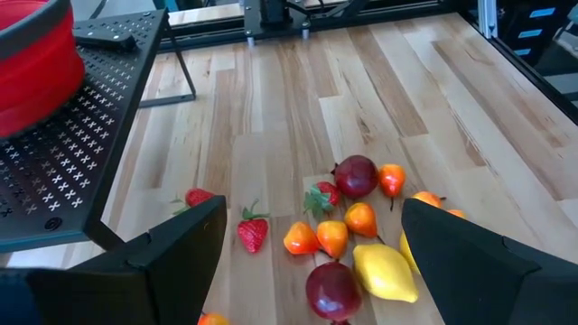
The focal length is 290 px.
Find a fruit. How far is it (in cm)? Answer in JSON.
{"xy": [382, 267], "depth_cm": 25.6}
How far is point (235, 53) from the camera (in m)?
0.593
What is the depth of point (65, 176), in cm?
21.6
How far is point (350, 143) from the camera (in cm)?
40.8
